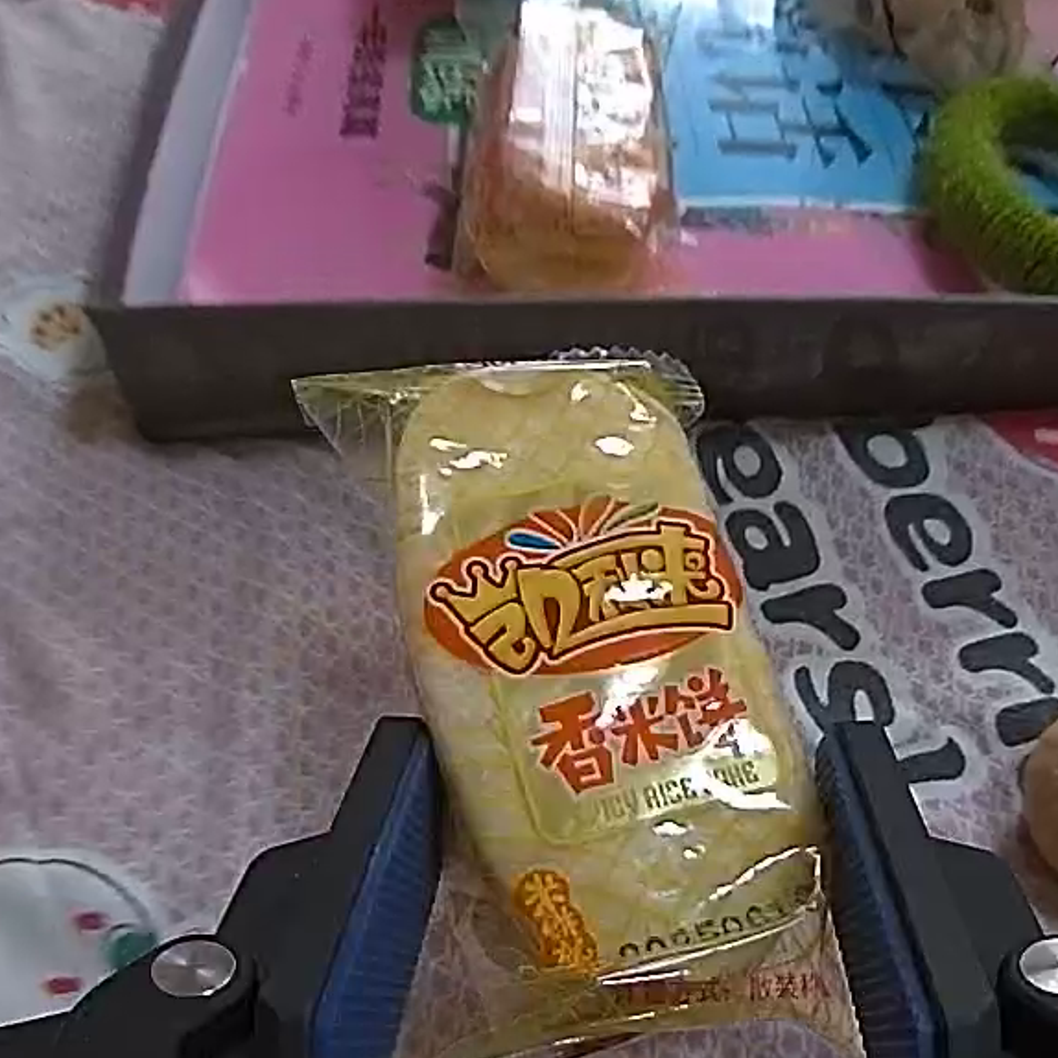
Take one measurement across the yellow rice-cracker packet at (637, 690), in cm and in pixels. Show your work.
True size ≈ 3.7 cm
Opposite edges: (432, 730), (770, 665)
Apparent size = √((770 - 432)² + (730 - 665)²) = 344 px
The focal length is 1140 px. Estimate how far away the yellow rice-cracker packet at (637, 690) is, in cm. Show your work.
Depth = focal length × true size / apparent size = 1140 × 3.7 / 344 = 12.3 cm
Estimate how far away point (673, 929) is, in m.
0.105
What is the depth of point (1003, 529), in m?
0.218
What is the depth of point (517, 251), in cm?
22.0
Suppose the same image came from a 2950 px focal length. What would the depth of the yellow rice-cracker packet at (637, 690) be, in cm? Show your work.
Depth = focal length × true size / apparent size = 2950 × 3.7 / 344 = 31.7 cm
